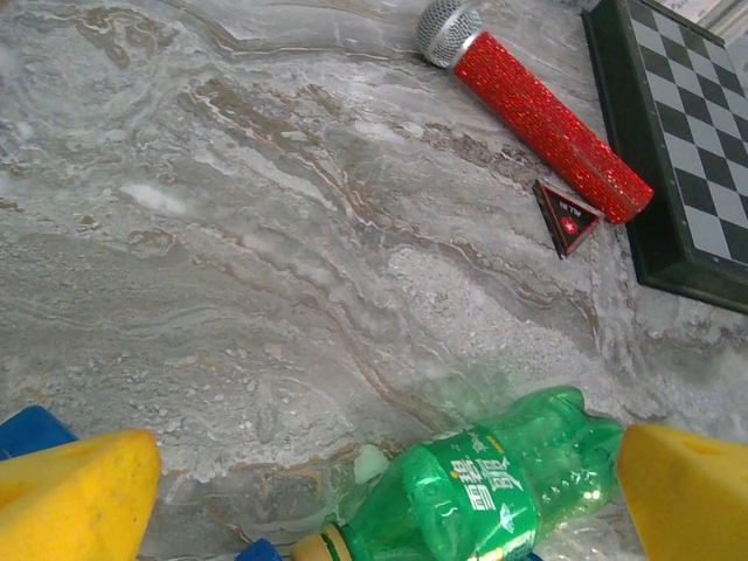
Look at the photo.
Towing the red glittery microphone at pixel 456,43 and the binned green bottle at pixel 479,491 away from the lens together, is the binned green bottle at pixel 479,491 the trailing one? Yes
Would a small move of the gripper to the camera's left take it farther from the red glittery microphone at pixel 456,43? Yes
